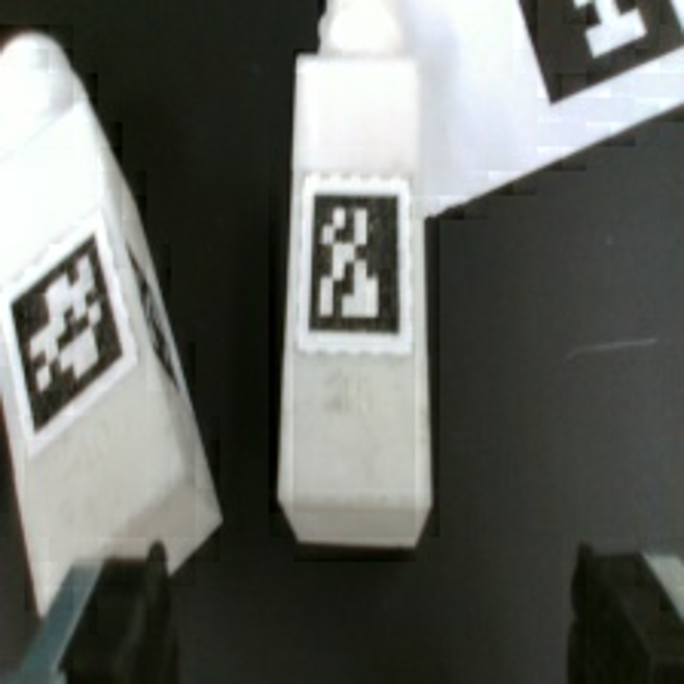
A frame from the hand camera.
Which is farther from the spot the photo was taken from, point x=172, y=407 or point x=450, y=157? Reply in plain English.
When point x=172, y=407 and point x=450, y=157 are compared by camera distance, the farther is point x=450, y=157.
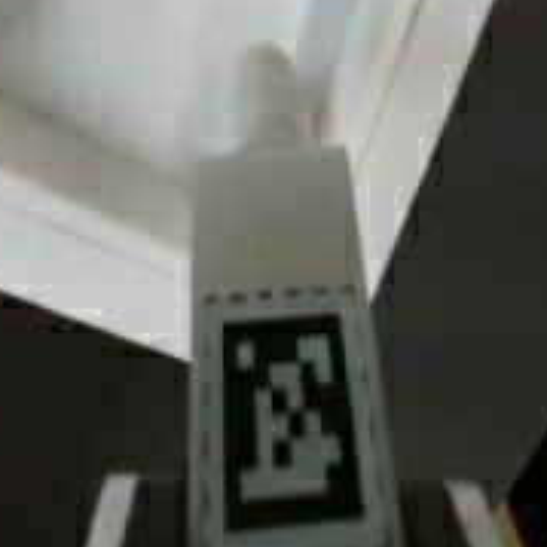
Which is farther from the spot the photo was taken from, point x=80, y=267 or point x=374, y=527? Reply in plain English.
When point x=80, y=267 and point x=374, y=527 are compared by camera distance, the farther is point x=80, y=267.
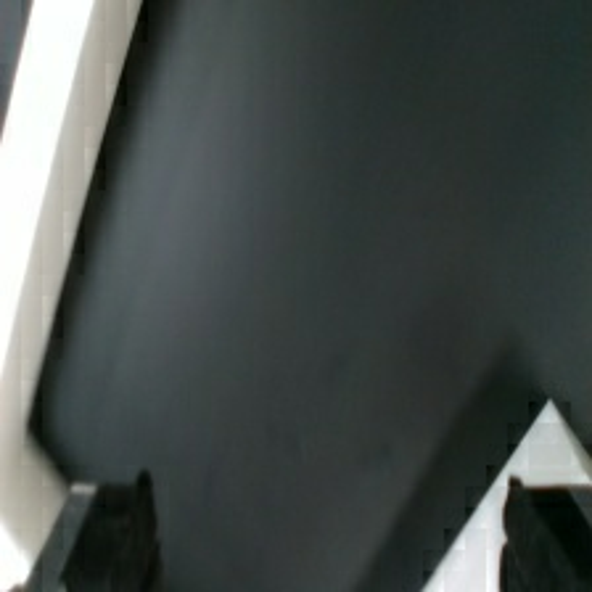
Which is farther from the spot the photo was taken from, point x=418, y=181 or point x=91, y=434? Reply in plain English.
When point x=418, y=181 and point x=91, y=434 are compared by camera distance, the farther is point x=91, y=434.
